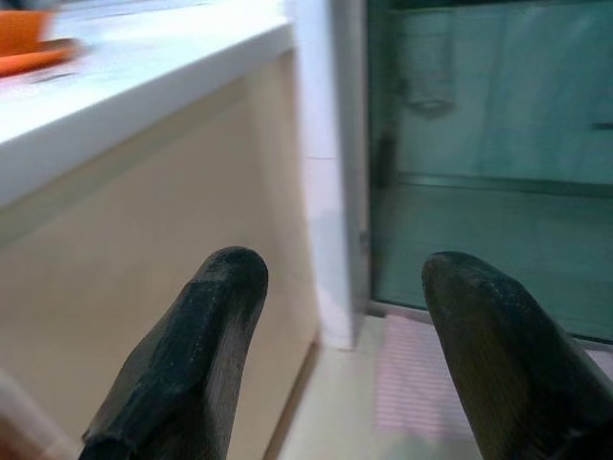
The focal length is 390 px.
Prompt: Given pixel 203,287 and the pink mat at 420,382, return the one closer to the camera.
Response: pixel 203,287

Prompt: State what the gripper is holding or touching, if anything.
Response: The gripper isn't holding or touching anything.

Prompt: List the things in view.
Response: gripper fingers, white countertop, orange object, beige panel, white post, glass panel, pink mat, floor

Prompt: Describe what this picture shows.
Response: Two dark gripper fingers are open in front of a beige-sided counter with a white top, with a greenish glass panel and a pink mat on the floor to the right.

